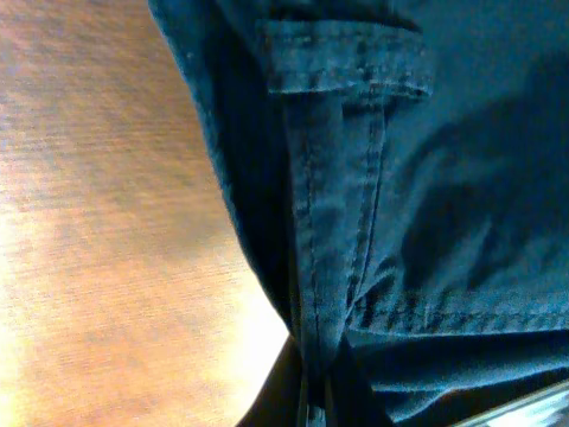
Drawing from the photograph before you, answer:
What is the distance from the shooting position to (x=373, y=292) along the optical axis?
0.470 feet

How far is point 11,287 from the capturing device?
109mm

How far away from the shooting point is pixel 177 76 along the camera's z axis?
92 mm

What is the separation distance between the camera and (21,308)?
11.3 centimetres

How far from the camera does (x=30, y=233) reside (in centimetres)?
10.2

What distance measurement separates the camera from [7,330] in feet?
0.38

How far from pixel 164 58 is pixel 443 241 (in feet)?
0.38

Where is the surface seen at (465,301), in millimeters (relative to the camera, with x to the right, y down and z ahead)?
(77, 38, 156)

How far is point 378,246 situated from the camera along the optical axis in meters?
0.14

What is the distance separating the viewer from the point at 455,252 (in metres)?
0.15

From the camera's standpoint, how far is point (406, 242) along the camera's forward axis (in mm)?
141

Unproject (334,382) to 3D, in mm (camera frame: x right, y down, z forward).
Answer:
(9, 30, 67)

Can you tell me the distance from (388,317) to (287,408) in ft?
0.31

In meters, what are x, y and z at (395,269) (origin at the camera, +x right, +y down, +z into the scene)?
(0.042, 0.021, 0.143)
